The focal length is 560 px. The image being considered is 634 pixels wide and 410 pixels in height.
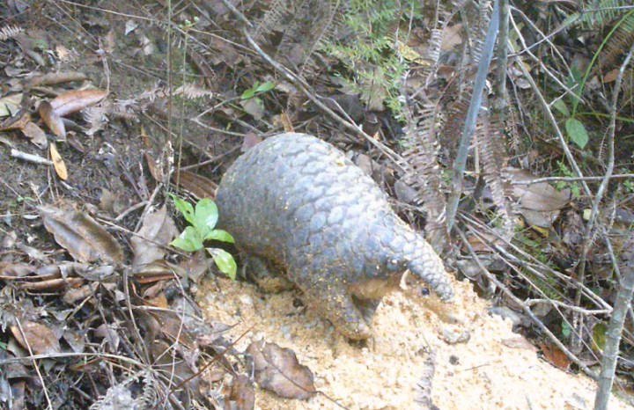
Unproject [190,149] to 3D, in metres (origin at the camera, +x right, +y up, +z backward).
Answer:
(-0.65, 0.29, -2.88)

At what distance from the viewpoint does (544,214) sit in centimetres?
334

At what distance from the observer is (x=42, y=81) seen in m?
2.59

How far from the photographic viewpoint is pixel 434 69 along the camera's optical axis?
218 centimetres

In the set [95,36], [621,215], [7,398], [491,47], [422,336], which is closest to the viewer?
[7,398]

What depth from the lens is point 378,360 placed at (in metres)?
2.20

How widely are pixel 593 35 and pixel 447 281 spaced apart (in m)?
2.59

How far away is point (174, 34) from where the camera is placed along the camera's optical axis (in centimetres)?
296

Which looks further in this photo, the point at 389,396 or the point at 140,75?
the point at 140,75

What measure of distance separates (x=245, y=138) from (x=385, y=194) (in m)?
0.78

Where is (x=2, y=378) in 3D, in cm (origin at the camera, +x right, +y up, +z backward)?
(-89, -49, -158)

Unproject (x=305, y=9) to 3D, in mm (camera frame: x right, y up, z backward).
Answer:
(-62, 1109, -3150)

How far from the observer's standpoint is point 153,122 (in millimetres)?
2797

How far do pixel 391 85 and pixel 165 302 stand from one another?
1504mm

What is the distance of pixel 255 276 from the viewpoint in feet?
8.00

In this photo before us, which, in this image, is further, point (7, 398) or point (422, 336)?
point (422, 336)

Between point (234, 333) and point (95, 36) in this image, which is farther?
point (95, 36)

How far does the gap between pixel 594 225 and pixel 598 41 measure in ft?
4.62

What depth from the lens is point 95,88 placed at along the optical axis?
2.72 metres

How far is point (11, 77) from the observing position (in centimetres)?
253

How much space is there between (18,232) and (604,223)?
2821 mm

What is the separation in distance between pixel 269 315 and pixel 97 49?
1665 millimetres

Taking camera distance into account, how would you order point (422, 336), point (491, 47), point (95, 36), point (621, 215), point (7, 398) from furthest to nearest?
point (621, 215) → point (95, 36) → point (422, 336) → point (491, 47) → point (7, 398)
